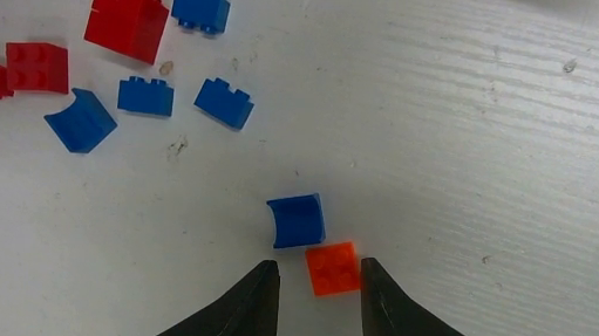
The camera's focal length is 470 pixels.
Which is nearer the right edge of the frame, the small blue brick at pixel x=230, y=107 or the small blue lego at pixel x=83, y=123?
the small blue brick

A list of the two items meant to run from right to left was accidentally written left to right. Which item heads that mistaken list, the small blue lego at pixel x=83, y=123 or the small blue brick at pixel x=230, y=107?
the small blue lego

